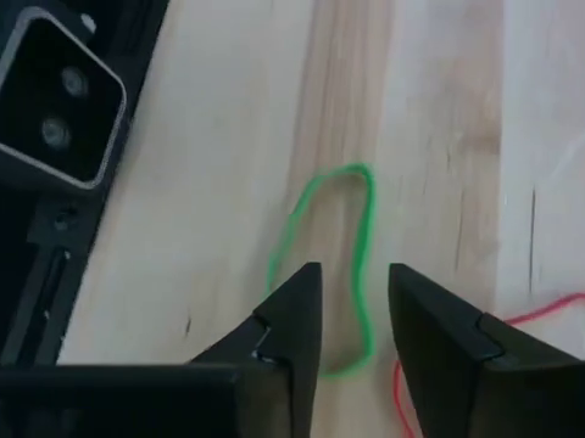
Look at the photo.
The distance between the camera and the point at (471, 102) comes out to 140 mm.
The extra depth of the point at (260, 139) over the point at (466, 270) is 25 mm.
The camera sees the point at (260, 33) at a depth of 164 mm.
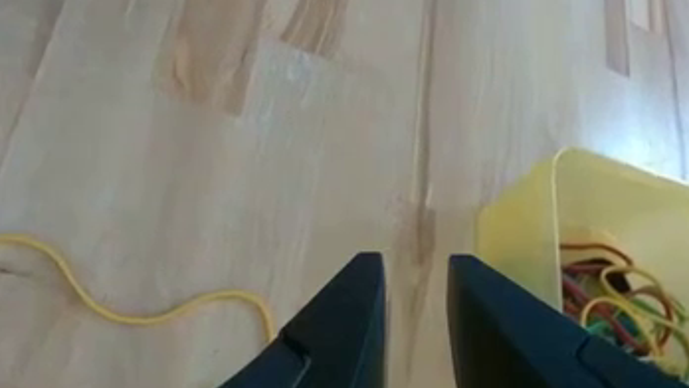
The distance between the camera and the point at (175, 20) comes out to 305 mm.
The extra depth of the point at (634, 299) over the point at (497, 385) is 259 mm.
The camera sees the point at (68, 30) at a depth of 281 mm.
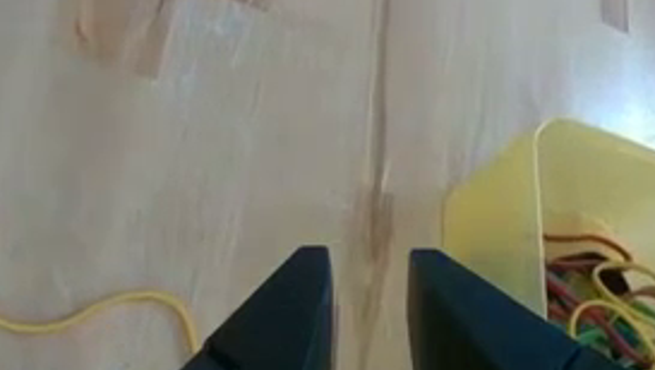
The distance between the camera and the point at (99, 272) comes out to 269 mm.
The extra depth of the point at (581, 15) over the point at (404, 56) is 74 mm.
The camera sees the point at (178, 30) at a depth of 312 mm.
